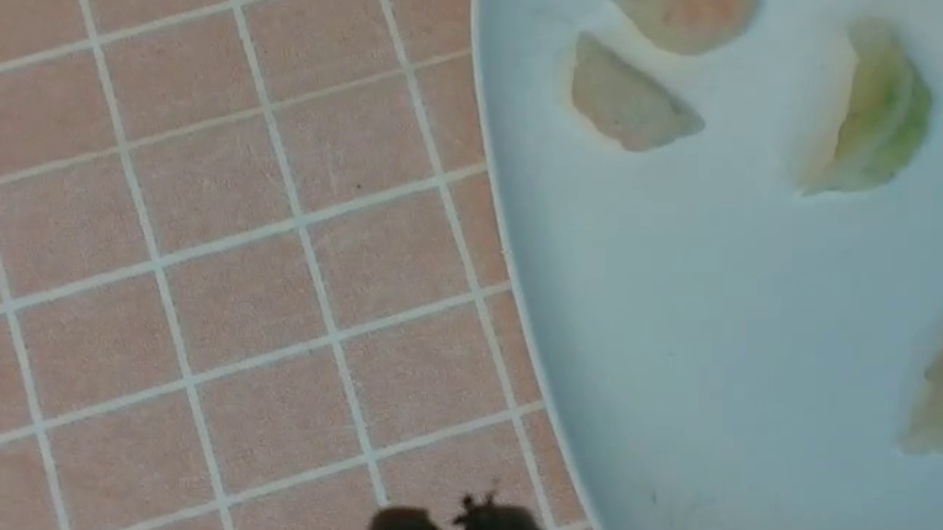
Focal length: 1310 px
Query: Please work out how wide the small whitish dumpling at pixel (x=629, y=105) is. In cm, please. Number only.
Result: 2.3
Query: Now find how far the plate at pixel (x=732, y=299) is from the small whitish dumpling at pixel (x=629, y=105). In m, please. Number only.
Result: 0.070
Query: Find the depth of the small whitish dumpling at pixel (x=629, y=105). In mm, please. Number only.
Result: 419
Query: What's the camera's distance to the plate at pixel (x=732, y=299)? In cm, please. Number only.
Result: 41.3
